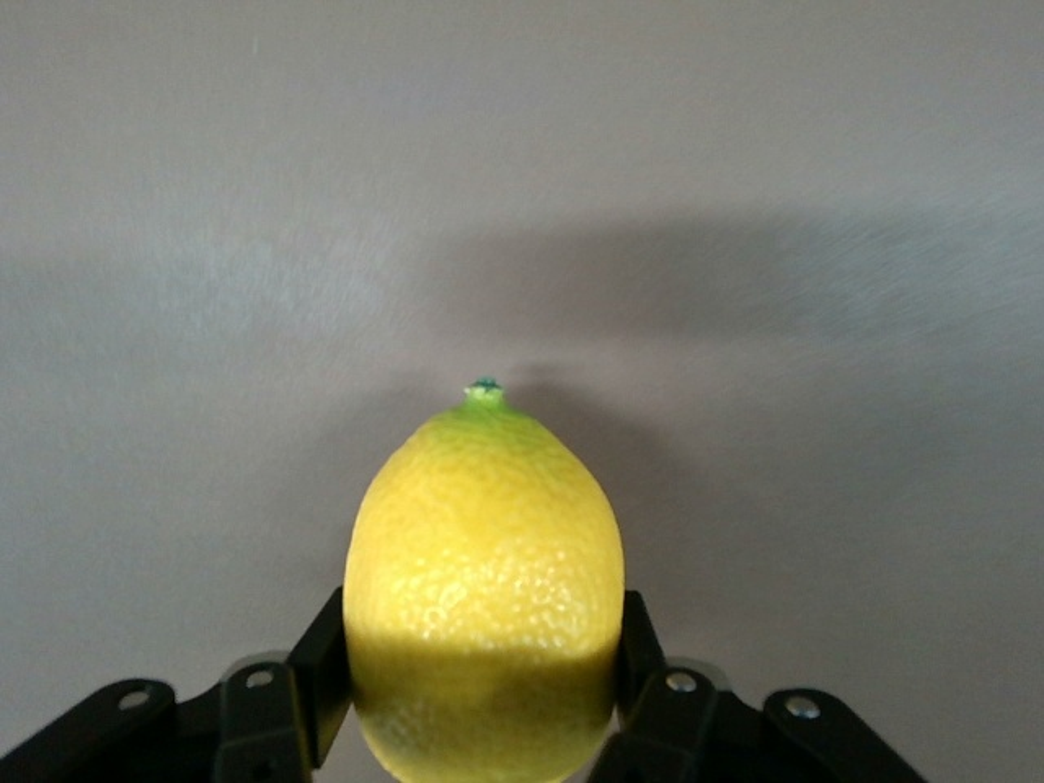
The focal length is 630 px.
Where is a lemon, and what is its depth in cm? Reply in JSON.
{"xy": [483, 571], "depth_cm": 11.9}
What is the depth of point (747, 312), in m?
0.177
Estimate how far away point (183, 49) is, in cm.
16.5
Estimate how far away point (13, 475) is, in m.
0.185
